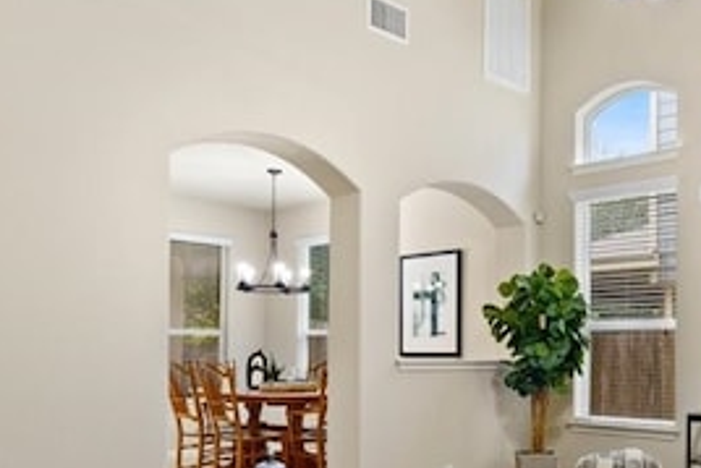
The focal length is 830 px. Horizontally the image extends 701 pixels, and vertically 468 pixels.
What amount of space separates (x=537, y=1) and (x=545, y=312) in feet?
8.70

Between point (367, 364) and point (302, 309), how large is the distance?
517cm

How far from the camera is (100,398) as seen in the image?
4.41 meters

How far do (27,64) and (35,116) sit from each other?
0.77 feet

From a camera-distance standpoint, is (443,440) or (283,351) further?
(283,351)

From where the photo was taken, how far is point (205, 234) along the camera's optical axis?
420 inches

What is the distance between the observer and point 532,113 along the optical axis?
22.1 feet

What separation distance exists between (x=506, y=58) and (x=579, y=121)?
2.41ft

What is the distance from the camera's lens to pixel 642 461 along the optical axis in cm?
498

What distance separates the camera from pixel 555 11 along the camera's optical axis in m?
6.80

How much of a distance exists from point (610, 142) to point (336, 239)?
7.54 feet

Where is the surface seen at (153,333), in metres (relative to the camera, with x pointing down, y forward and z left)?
(0.53, 4.61, 0.98)

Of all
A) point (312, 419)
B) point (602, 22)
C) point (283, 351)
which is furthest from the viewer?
point (283, 351)

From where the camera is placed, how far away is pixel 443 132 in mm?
6065

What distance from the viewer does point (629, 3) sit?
620 centimetres

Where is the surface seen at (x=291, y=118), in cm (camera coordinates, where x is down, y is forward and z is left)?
(-66, 527, 31)

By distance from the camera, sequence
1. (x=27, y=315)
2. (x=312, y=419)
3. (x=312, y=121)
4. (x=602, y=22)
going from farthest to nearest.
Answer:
(x=312, y=419), (x=602, y=22), (x=312, y=121), (x=27, y=315)

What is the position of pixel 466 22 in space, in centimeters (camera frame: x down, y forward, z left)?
(-153, 632, -88)

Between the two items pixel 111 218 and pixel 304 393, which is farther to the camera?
pixel 304 393

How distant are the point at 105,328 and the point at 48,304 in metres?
0.28

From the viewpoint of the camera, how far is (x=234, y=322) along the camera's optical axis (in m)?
10.7

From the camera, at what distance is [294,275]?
10678mm

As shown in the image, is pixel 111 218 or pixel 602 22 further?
pixel 602 22
